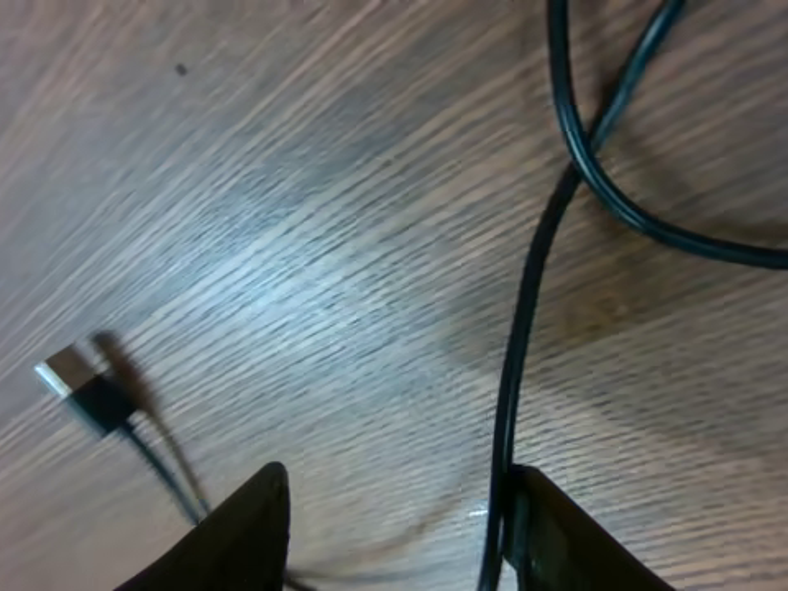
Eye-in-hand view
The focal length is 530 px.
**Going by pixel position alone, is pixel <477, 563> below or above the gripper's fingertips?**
below

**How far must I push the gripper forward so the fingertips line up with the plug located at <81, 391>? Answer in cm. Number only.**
6.5

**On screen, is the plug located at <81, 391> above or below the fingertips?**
above

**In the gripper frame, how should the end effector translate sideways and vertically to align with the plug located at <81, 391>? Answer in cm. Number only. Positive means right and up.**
-10.1, -2.5

